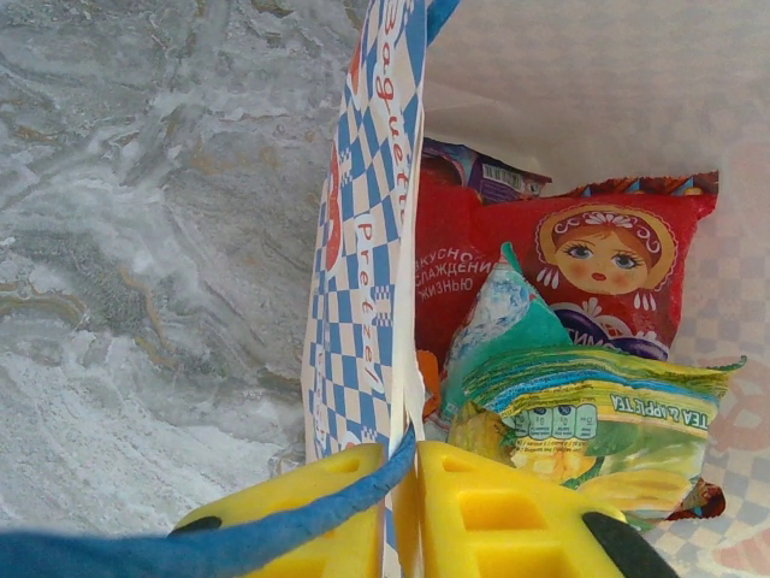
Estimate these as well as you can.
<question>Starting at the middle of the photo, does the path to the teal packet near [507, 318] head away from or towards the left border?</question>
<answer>away from</answer>
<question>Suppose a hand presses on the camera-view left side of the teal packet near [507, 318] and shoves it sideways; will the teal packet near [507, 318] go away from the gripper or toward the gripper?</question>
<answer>away from the gripper</answer>
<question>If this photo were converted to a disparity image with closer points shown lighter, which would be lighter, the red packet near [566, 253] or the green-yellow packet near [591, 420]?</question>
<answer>the green-yellow packet</answer>
